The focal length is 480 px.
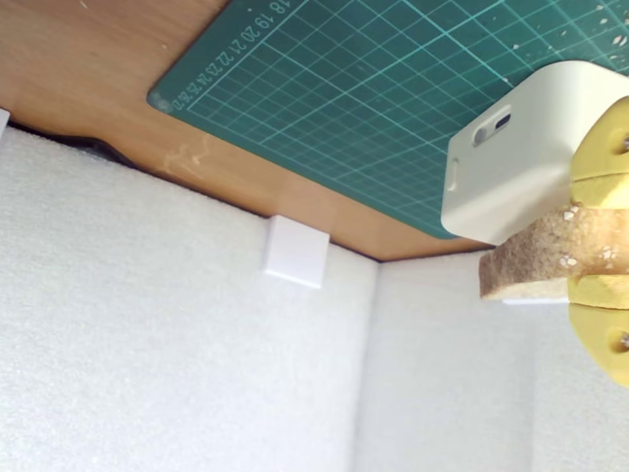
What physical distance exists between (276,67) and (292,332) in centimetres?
33.3

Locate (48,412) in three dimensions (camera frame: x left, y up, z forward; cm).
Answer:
(22.2, -14.7, 40.3)

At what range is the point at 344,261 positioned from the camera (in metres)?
0.614

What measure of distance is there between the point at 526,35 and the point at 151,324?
1.271ft

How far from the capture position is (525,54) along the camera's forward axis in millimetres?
250

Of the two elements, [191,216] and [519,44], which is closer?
[519,44]

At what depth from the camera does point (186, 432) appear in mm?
465

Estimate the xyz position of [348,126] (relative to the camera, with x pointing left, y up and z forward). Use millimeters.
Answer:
(-24, 77, 344)

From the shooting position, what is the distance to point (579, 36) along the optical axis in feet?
0.762

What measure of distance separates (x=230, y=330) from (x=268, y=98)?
0.270 m

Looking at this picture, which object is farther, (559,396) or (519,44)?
(559,396)

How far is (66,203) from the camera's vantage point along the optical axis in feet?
1.440

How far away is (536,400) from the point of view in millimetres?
436

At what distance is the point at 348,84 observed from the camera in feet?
0.976

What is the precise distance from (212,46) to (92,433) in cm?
33.9

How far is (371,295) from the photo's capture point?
63.2cm

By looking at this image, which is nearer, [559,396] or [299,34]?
[299,34]

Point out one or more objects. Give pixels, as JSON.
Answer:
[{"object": "bread", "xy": [575, 252]}]
